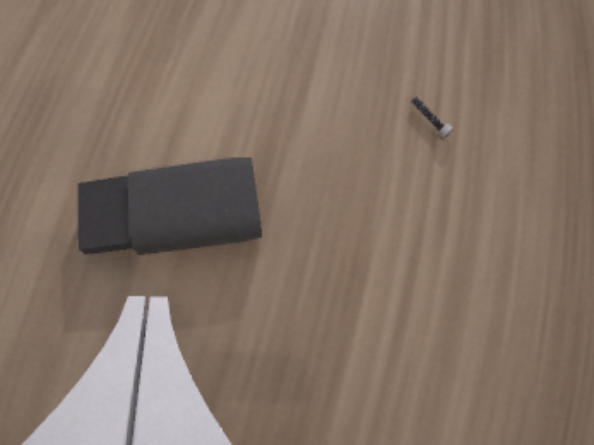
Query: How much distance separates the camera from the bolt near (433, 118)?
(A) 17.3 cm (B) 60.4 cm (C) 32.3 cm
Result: (A) 17.3 cm
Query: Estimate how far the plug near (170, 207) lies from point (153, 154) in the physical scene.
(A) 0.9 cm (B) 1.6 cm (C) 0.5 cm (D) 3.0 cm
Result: (D) 3.0 cm
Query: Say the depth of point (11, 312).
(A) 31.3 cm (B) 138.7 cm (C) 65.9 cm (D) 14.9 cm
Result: (D) 14.9 cm
